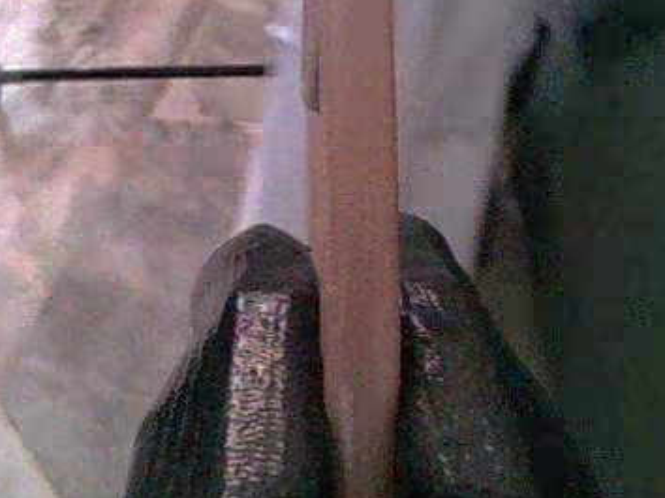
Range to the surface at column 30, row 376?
80.2 centimetres

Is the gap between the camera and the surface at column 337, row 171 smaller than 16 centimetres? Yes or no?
yes

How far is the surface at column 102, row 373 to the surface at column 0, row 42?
53.6 centimetres

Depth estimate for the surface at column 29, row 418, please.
78.1 centimetres

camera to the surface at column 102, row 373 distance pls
81.2 centimetres

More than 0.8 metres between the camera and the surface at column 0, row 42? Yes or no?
yes

